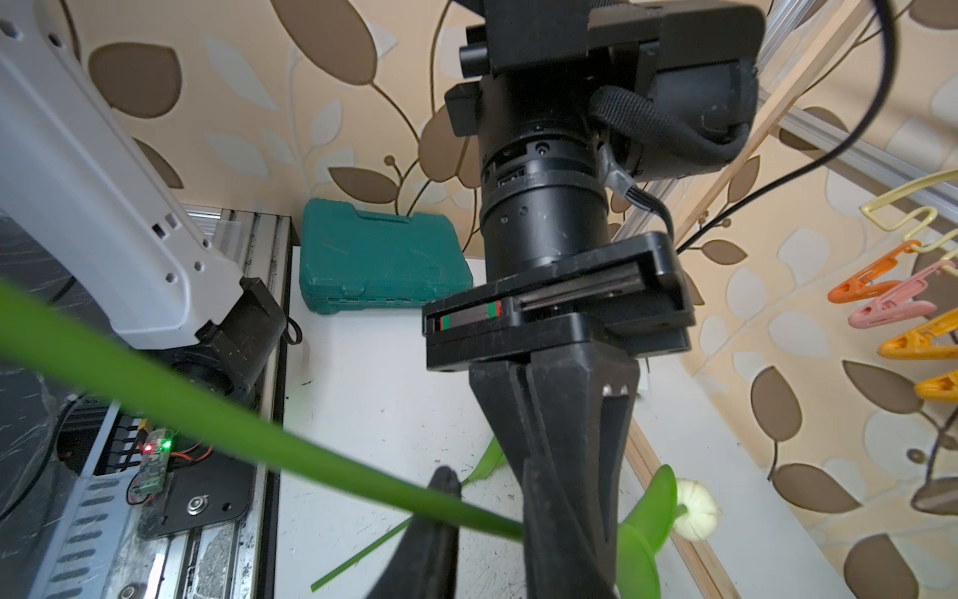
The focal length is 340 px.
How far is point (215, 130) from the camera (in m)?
0.451
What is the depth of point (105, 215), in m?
0.191
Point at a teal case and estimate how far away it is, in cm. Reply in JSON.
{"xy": [374, 260], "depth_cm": 49.9}
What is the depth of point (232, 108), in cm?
44.0
